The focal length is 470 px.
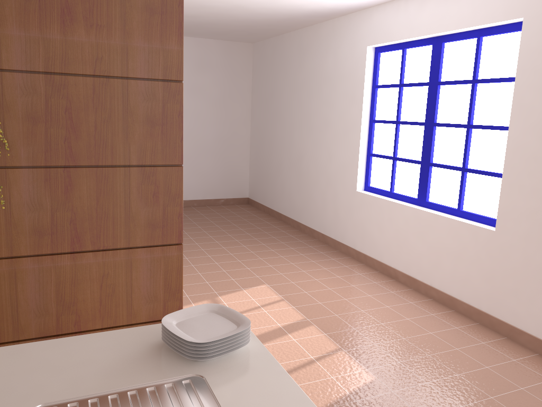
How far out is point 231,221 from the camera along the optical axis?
639 cm

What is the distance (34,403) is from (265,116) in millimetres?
6064

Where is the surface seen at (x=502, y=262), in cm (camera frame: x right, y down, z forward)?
(162, 41, 329)

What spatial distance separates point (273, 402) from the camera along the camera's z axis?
111 centimetres

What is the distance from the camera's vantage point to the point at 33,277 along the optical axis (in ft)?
6.98

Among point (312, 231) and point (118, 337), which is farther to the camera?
point (312, 231)

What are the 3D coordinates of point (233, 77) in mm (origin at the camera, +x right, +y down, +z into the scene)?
(-570, -1920, 7170)

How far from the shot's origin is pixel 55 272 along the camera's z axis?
2161 millimetres

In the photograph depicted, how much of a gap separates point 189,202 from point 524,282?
5.09 metres

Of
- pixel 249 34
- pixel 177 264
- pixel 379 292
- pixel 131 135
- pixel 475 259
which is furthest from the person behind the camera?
pixel 249 34

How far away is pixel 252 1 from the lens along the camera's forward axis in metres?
4.47

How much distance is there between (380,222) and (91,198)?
3.02 metres

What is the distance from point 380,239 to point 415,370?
73.2 inches

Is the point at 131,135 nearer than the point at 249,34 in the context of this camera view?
Yes

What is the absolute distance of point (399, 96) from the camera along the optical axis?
4335mm

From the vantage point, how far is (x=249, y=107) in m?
7.36

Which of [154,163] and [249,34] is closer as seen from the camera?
[154,163]

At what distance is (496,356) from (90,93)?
2827mm

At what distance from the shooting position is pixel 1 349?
1.31 meters

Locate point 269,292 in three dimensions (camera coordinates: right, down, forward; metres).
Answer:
(-0.02, 0.74, 3.92)

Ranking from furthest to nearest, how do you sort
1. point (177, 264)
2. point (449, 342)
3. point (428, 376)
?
1. point (449, 342)
2. point (428, 376)
3. point (177, 264)

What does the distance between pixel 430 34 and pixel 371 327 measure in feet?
7.81

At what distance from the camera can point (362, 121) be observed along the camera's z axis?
4.73m
